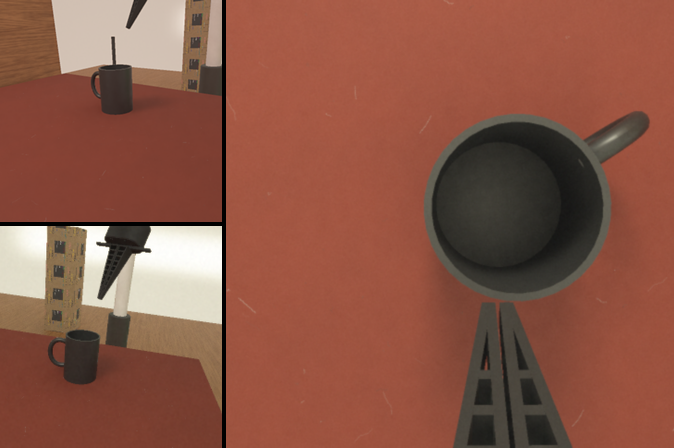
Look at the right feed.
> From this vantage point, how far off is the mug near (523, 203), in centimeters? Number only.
33.3
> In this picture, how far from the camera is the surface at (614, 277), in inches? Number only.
13.3
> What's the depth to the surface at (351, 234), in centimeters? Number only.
33.8
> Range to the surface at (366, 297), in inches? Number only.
13.4
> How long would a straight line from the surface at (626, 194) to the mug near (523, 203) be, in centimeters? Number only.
5.6
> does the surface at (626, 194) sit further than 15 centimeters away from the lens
Yes
